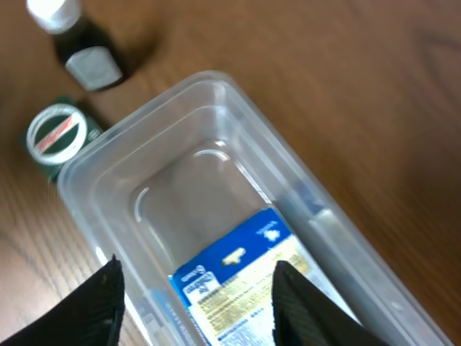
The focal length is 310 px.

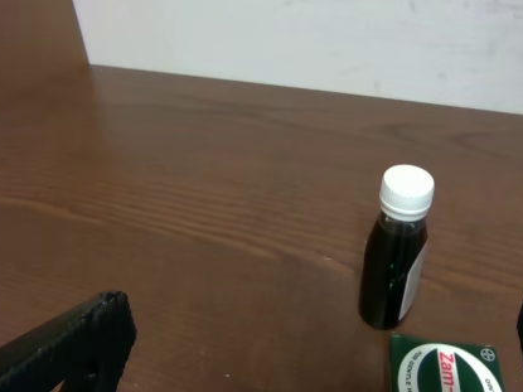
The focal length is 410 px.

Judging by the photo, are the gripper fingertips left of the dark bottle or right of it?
Left.

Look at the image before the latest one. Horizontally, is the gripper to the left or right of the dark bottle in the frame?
Right.

